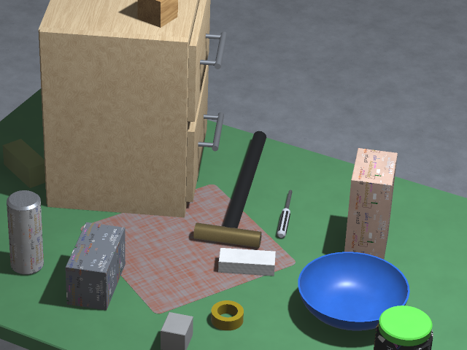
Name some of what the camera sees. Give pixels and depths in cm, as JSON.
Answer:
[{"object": "hammer", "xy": [237, 204], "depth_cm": 252.1}, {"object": "block", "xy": [246, 262], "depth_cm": 239.5}]

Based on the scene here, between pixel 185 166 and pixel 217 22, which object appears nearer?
pixel 185 166

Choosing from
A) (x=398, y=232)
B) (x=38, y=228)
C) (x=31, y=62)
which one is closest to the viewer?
(x=38, y=228)

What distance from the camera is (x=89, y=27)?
2.37 meters

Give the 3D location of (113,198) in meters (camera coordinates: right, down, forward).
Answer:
(-0.203, 0.040, 2.519)

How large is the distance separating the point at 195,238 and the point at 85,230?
20.7 cm

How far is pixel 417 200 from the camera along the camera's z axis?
259.3 centimetres

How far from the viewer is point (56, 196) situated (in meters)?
2.53

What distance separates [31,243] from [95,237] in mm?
103

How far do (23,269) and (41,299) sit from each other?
0.224ft

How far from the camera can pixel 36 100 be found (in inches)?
111.16

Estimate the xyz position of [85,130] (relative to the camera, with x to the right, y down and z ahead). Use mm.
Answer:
(-244, -73, 2446)

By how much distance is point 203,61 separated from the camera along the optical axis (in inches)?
96.85

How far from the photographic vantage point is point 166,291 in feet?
7.75

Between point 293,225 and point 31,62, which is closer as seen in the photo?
point 293,225

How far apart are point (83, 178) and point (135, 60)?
25.3cm

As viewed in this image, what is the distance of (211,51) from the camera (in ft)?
14.85

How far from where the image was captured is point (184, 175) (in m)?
2.48
